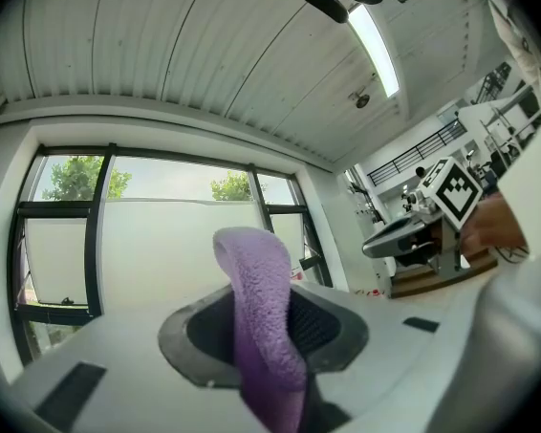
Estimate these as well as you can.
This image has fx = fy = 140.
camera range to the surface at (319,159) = 2.74 m
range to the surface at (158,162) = 1.22 m
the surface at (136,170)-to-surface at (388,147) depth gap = 4.69 m
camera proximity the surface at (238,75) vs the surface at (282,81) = The surface at (238,75)
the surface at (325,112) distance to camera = 1.71 m
